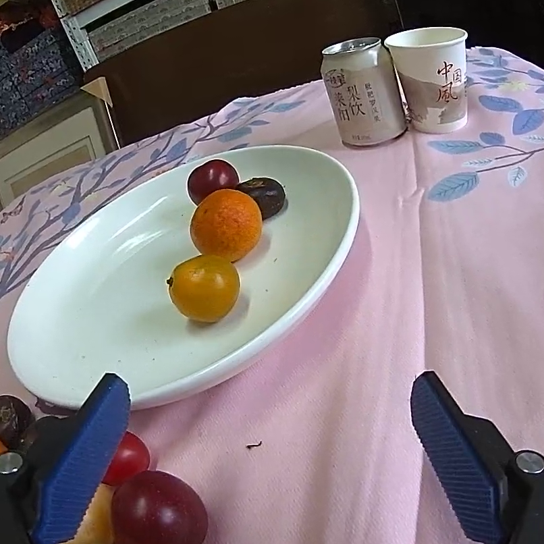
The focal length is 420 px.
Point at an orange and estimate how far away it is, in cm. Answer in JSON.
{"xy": [226, 225], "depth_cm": 24.8}
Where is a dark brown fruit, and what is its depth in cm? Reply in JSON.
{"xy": [267, 192], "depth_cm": 29.3}
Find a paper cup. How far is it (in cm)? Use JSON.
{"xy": [428, 58], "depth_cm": 28.2}
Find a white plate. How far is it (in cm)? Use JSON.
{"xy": [94, 311], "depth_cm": 28.3}
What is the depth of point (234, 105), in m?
0.576
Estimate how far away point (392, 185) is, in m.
0.289
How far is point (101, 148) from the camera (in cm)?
116.7
